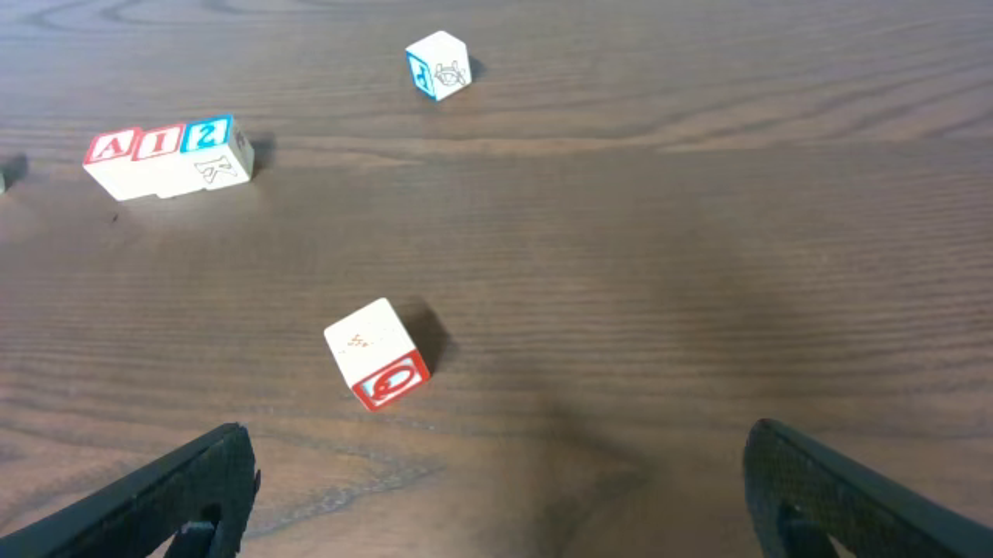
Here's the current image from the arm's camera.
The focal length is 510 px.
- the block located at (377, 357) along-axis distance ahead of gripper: 4 inches
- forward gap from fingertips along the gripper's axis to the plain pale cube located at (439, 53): 11 inches
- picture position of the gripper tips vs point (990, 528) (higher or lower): higher
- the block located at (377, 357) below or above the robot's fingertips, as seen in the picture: above
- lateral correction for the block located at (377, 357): left: 2 inches
